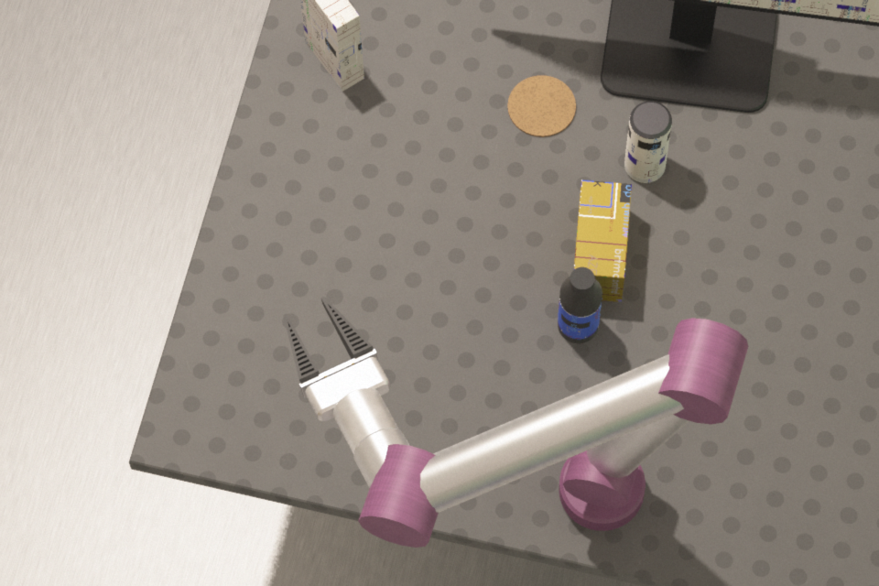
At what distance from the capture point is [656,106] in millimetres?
3383

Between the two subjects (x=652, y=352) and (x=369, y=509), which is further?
(x=652, y=352)

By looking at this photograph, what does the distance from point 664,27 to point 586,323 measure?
1.521 feet

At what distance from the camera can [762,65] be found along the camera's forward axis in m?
3.546

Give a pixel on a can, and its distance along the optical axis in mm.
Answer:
[647,142], 3379 mm

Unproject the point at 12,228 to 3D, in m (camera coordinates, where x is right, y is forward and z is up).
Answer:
(-0.690, 4.366, 0.104)

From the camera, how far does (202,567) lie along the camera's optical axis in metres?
4.131

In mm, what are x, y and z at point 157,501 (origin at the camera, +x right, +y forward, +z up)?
(-436, 4175, -322)

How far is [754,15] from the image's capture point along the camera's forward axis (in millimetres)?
3576

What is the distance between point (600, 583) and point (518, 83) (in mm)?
926

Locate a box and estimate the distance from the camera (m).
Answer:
[603, 234], 3.377 m

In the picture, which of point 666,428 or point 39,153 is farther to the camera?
point 39,153

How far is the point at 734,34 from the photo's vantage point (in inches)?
140.35

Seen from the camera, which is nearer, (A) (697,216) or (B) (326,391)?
(B) (326,391)

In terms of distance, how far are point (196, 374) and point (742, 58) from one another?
0.829 meters

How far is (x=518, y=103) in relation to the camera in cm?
353.3

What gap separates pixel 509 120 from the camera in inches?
138.91

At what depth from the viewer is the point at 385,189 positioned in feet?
11.449

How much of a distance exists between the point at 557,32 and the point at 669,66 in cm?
15.8
